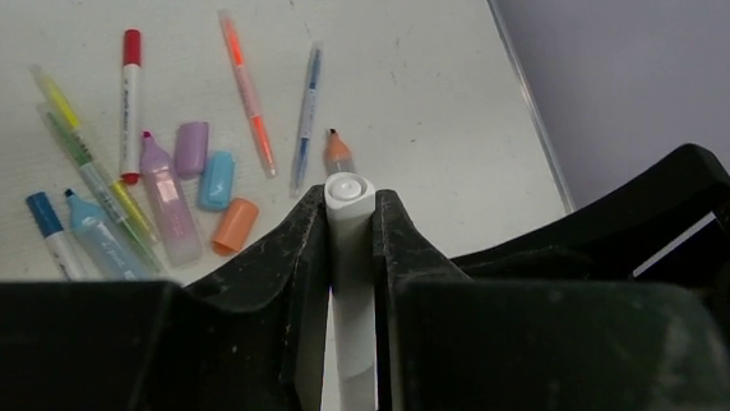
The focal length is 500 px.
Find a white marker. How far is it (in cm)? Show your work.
Location: (132, 52)
Edges: (129, 184), (134, 30)
Size in the image = √((134 − 129)² + (184 − 30)²) = 154 px
True size ≈ 12.3 cm
Distance = focal length × true size / size in the image = 500 × 12.3 / 154 = 39.9 cm
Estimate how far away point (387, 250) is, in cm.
9.5
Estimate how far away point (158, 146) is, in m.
0.388
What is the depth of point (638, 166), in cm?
59.7
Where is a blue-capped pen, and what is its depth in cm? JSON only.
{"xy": [313, 74], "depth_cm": 47.6}
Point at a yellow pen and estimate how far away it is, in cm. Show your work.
Location: (60, 107)
Edges: (33, 76), (143, 238)
Size in the image = √((143 − 33)² + (238 − 76)²) = 196 px
True size ≈ 14.1 cm
Distance = focal length × true size / size in the image = 500 × 14.1 / 196 = 36.0 cm
